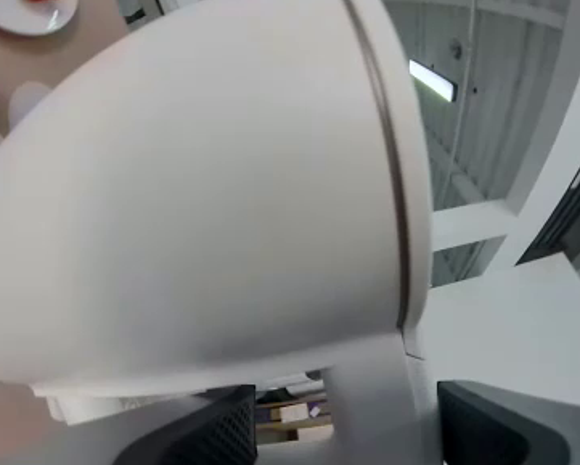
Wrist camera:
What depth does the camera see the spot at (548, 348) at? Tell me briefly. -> Depth: 1.43 metres.
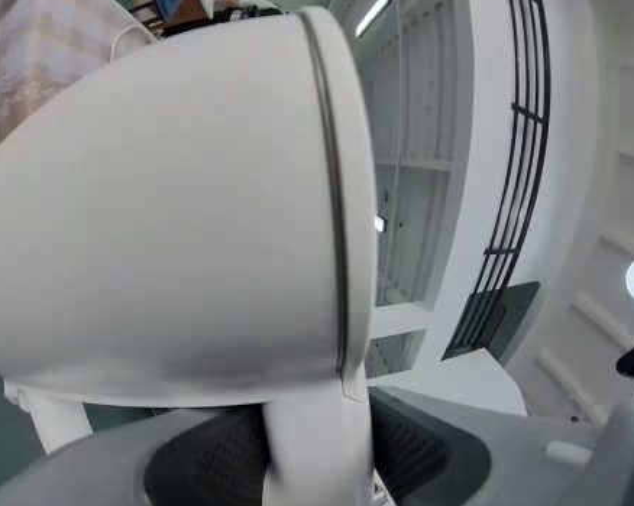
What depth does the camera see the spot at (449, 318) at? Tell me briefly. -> Depth: 2.21 metres.
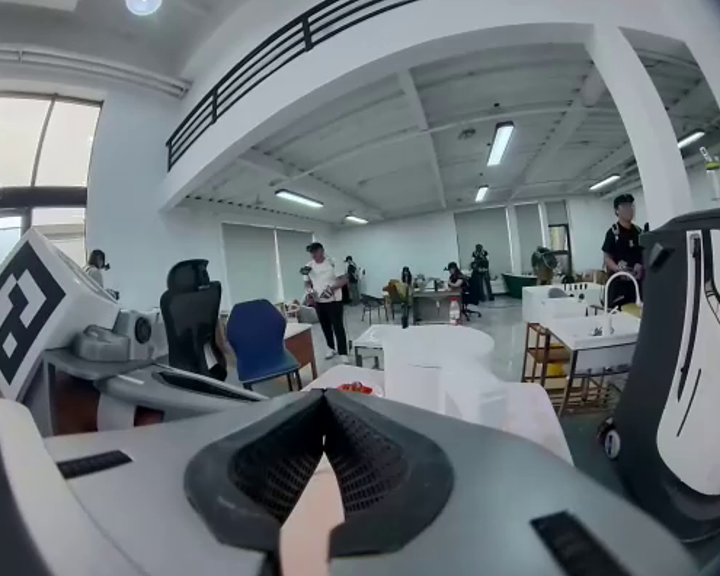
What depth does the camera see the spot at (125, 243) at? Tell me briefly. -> Depth: 2.18 metres.
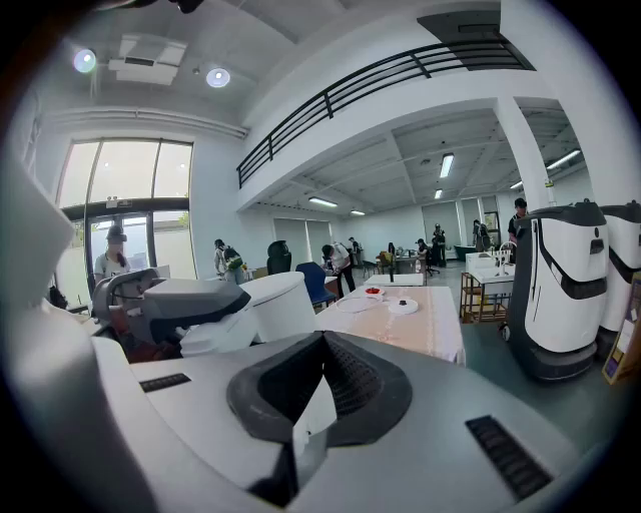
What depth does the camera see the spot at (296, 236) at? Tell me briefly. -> Depth: 5.33 metres.
